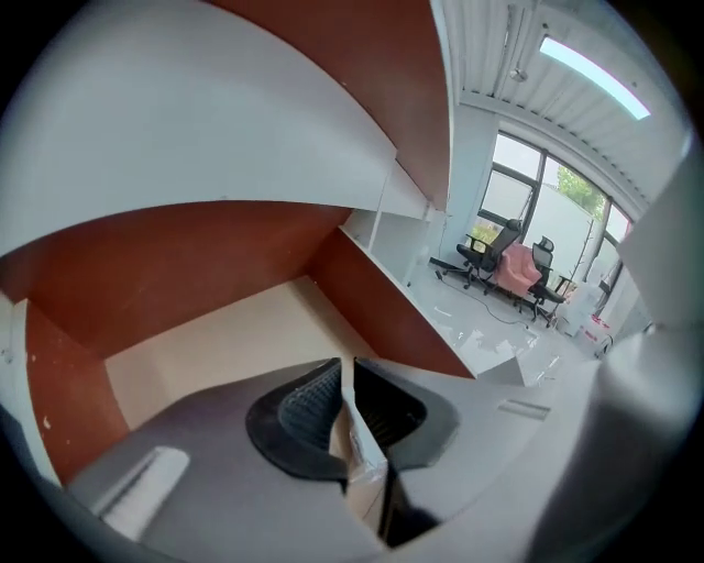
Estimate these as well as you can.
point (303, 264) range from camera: 223mm.
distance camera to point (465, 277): 2277mm.
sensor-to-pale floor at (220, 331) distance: 140mm.
